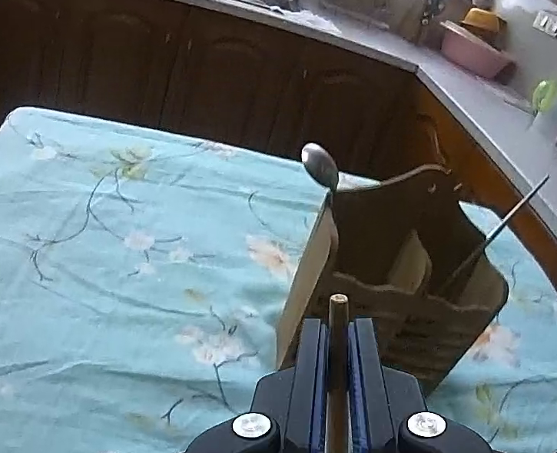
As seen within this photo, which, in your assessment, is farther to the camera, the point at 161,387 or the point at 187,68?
the point at 187,68

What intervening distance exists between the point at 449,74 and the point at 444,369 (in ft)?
4.58

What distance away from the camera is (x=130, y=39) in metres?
1.35

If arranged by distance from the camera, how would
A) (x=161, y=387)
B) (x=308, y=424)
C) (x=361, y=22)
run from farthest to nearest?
(x=361, y=22)
(x=161, y=387)
(x=308, y=424)

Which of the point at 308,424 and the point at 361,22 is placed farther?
the point at 361,22

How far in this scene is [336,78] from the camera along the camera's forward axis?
1484mm

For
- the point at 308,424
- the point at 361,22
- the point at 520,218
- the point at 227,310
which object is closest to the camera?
the point at 308,424

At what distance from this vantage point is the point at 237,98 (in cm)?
150.0

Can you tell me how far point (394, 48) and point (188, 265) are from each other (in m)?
1.38

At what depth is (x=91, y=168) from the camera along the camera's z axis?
0.54 meters

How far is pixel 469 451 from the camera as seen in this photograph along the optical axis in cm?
7.0

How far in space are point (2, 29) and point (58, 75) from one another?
0.846ft

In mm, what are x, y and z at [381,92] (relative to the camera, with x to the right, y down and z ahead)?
(337, -444, 1526)

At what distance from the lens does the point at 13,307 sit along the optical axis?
35.4 centimetres

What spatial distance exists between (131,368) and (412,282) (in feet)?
0.73

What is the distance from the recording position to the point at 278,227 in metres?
0.56

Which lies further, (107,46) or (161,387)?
(107,46)

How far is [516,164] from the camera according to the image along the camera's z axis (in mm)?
914

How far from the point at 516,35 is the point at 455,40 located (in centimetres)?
32.6

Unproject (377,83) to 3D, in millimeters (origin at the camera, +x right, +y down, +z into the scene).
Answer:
(320, -469, 1505)

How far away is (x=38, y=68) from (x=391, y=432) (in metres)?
1.61

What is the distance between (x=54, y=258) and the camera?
413mm

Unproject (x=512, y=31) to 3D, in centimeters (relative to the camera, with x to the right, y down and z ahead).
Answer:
(105.0, -89.0, 186.5)
